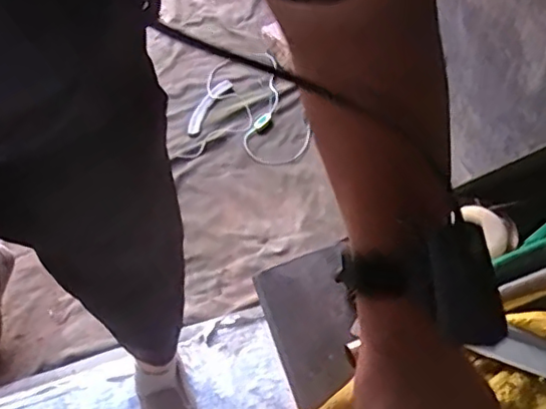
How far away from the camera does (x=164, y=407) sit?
104.0 centimetres

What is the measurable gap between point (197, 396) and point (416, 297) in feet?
2.75

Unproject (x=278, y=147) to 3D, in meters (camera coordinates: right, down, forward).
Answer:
(0.013, -0.140, 1.452)

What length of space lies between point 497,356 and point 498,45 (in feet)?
2.08

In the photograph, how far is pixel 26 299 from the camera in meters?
1.22

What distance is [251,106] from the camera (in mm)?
1545

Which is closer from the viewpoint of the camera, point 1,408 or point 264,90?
point 1,408

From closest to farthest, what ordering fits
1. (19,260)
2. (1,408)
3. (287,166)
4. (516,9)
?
(516,9)
(1,408)
(19,260)
(287,166)

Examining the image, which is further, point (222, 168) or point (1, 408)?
point (222, 168)

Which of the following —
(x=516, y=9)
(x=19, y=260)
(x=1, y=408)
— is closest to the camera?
(x=516, y=9)

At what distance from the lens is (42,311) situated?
120.5cm

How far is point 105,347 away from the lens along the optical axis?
1154 millimetres

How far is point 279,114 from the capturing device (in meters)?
1.51

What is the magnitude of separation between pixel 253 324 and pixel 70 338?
1.206 feet

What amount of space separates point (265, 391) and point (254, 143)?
619mm

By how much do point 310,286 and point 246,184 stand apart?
0.86 m

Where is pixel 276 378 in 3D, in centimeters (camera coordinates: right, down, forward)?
(0.6, 32.5, 110.1)

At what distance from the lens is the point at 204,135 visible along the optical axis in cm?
149.2

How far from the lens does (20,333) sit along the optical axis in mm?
1188

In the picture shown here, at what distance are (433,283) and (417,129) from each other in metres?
0.09

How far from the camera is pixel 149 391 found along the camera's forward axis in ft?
3.44

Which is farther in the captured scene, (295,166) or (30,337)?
(295,166)

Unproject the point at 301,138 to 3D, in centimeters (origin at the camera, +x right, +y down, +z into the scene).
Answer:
(7.0, -16.3, 145.8)
